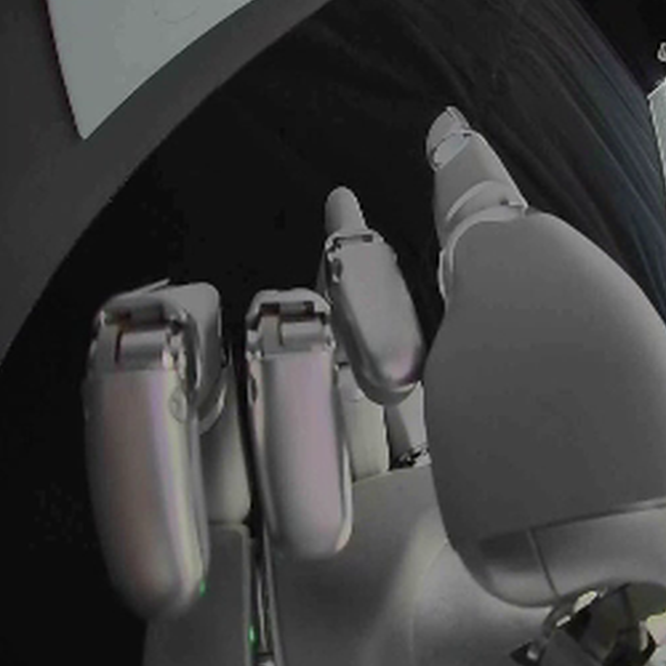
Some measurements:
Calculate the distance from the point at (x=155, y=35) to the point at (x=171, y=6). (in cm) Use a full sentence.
As the crow flies, the point at (x=155, y=35) to the point at (x=171, y=6) is 1.7 centimetres.
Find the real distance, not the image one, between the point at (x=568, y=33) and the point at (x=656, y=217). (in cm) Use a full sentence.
The Euclidean distance from the point at (x=568, y=33) to the point at (x=656, y=217) measures 107.3 centimetres.
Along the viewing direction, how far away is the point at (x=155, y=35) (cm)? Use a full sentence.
The point at (x=155, y=35) is at a depth of 17.9 centimetres.
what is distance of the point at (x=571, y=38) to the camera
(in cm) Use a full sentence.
From the lens, the point at (x=571, y=38) is about 148.5 centimetres away.
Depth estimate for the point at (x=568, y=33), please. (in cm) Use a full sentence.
Looking through the camera, the point at (x=568, y=33) is about 149.3 centimetres away.
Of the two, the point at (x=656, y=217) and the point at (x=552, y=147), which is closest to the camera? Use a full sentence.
Checking the point at (x=656, y=217) against the point at (x=552, y=147), the one with less depth is the point at (x=552, y=147).
